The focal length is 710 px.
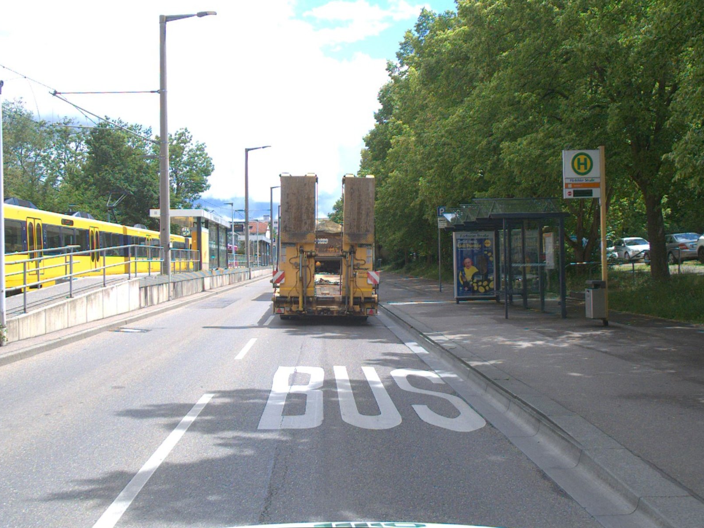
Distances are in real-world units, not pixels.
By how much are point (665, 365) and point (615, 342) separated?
225cm

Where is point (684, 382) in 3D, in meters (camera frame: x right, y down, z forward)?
(3.64, 1.24, 7.89)

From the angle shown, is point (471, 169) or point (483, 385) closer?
point (483, 385)

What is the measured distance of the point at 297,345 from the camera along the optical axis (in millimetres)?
13215

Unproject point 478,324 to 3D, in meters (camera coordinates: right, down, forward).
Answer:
(2.72, 1.22, 15.33)

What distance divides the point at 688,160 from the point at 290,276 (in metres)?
10.3

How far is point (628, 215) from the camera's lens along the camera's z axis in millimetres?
30184

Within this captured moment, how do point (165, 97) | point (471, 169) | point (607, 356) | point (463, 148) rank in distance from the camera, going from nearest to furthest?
point (607, 356) → point (463, 148) → point (471, 169) → point (165, 97)

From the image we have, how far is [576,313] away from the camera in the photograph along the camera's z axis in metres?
17.3

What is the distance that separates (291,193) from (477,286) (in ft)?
27.7

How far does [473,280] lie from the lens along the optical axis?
884 inches

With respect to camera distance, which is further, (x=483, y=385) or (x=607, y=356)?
(x=607, y=356)

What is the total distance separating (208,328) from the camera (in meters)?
16.1

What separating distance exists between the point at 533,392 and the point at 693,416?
5.24ft

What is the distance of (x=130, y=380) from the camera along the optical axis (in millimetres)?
9095

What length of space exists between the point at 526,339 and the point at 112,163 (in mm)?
59072

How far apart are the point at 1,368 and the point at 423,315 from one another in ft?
34.0

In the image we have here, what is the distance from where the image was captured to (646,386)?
7.76m

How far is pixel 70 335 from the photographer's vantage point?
13.3 metres

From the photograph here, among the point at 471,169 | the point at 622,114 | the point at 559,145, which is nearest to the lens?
the point at 622,114

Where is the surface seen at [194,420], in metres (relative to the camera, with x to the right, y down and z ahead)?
(-1.52, 1.44, 6.83)

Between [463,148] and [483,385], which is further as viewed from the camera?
[463,148]

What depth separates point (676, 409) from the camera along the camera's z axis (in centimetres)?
656
